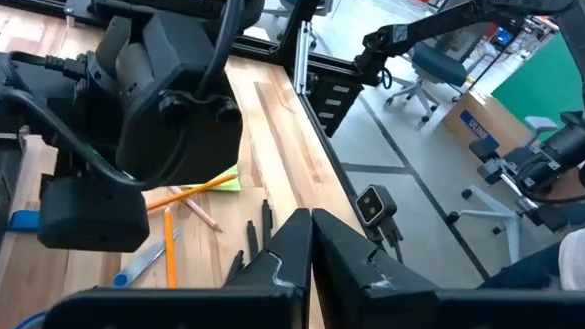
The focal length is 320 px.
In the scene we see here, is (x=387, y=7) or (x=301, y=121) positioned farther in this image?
(x=387, y=7)

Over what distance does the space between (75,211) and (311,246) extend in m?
0.156

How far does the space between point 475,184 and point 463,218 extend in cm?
45.7

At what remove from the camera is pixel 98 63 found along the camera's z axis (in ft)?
0.595

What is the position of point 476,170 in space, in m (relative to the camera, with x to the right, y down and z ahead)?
(1.346, 0.045, 2.379)

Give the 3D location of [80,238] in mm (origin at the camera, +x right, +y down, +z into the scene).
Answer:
(-119, 42, 178)

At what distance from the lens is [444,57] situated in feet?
8.090

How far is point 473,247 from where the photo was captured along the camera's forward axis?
1.736 metres

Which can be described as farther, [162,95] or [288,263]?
[162,95]

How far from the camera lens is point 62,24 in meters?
0.522

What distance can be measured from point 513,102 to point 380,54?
2337 mm

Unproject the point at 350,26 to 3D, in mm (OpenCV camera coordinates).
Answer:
(555, -1323, 3124)

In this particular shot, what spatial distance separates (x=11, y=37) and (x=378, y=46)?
0.679m

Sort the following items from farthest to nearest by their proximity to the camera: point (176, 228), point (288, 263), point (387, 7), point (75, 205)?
point (387, 7) → point (176, 228) → point (75, 205) → point (288, 263)

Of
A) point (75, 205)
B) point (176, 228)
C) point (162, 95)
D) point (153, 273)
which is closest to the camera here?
point (162, 95)

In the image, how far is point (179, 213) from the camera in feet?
1.207

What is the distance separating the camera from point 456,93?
10.155 ft

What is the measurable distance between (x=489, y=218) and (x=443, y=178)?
0.370m

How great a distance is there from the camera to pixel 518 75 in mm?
2509

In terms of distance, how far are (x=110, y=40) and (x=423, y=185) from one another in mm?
2016

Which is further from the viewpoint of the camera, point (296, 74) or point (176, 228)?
point (296, 74)

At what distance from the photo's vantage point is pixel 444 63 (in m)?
2.378

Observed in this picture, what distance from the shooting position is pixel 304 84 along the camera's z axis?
0.668 m
